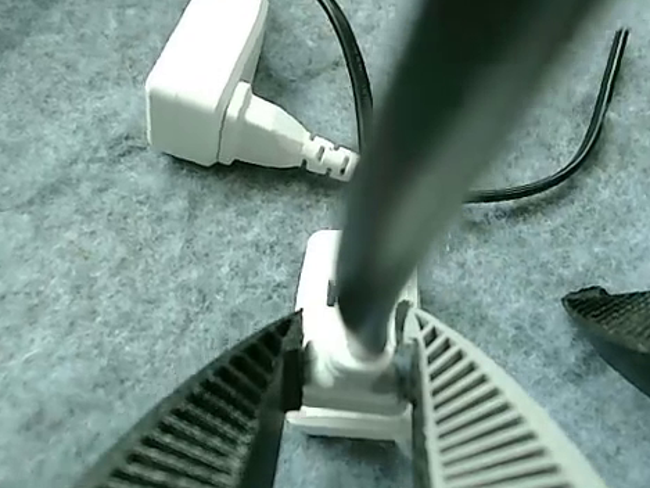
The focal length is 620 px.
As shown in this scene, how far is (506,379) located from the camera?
10.3 cm

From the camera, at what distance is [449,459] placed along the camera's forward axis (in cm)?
9.0

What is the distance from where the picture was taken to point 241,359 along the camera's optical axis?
0.114 metres

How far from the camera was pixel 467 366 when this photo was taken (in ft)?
0.354

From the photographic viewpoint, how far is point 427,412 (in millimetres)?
100

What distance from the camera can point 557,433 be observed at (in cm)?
9.1

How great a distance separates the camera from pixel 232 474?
8.8cm

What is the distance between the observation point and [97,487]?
0.084 metres

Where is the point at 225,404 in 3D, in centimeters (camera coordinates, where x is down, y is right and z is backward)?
(2.6, -1.6, -10.1)

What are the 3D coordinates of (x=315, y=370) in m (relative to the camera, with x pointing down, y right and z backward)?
(0.027, -0.002, -0.135)

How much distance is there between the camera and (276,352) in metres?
0.120
